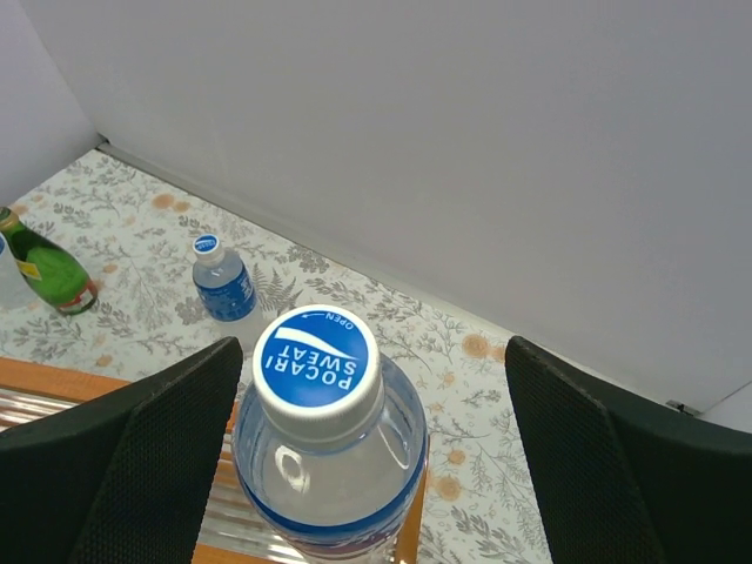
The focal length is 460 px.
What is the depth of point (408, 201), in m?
0.622
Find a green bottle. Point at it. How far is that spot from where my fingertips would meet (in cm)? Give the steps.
Where the fingertips would meet: pixel (372, 346), depth ≈ 14.9 cm
Green bottle: pixel (48, 267), depth ≈ 61.8 cm
Forward = object depth - fingertip depth = 61.8 - 14.9 = 46.9 cm
Right of the fingertips ≈ -44.2 cm
Down from the fingertips ≈ -4.6 cm
Distance = sqrt(forward^2 + right^2 + down^2) = sqrt(46.9^2 + (-44.2)^2 + (-4.6)^2) = 64.6 cm
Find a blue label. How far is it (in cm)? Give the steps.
Pixel: (314, 357)
Edges: (278, 395), (351, 322)
Apparent span = sqrt((351 - 278)^2 + (395 - 322)^2) = 103 px
True span ≈ 2.4 cm
Depth = focal length * true span / apparent span = 460 * 2.4 / 103 = 10.7 cm
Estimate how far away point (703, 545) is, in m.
0.062
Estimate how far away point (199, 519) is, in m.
0.115
